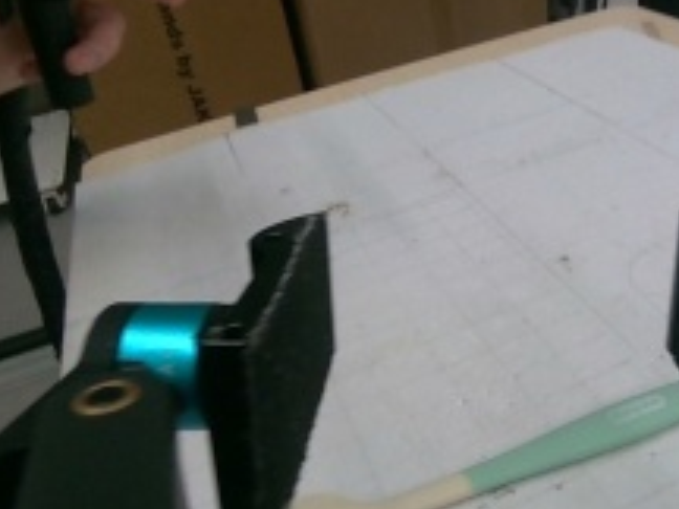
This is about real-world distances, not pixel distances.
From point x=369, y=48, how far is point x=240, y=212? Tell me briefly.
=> 153.9 cm or so.
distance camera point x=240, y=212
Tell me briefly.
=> 46.9 cm.
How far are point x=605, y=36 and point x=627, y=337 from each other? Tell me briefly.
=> About 41.8 cm, straight-line.
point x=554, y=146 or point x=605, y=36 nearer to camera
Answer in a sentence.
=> The closer one is point x=554, y=146.
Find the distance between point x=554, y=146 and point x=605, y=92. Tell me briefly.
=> Just about 9.4 cm.
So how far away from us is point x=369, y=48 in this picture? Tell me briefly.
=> Depth: 189.9 cm.
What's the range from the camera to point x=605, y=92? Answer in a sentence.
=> I'd estimate 50.8 cm.
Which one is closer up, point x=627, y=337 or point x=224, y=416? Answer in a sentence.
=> Point x=224, y=416 is in front.
